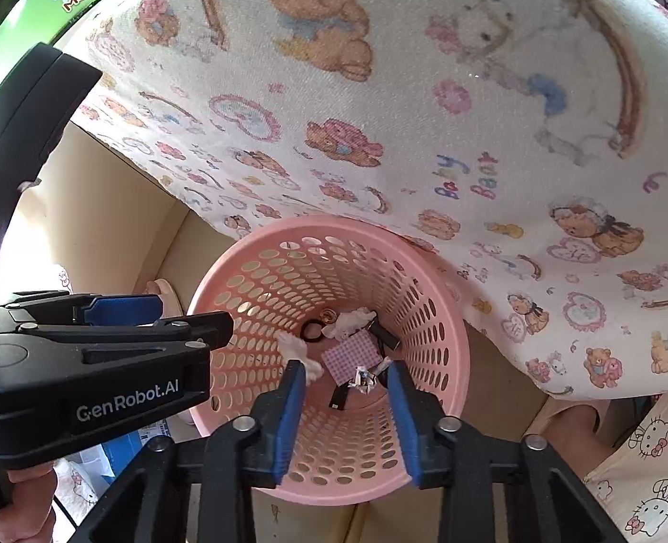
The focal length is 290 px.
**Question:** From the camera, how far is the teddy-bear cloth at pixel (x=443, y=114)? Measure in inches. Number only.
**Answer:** 2.5

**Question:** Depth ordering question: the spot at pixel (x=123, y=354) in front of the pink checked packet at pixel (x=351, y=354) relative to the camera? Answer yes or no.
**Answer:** yes

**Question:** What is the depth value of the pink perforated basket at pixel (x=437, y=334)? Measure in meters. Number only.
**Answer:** 0.239

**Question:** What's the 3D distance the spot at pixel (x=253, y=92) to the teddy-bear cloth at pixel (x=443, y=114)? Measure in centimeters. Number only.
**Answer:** 6.5

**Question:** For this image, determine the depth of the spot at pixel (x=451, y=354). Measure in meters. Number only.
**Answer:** 0.206

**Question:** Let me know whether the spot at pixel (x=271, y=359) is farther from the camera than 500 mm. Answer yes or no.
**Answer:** no

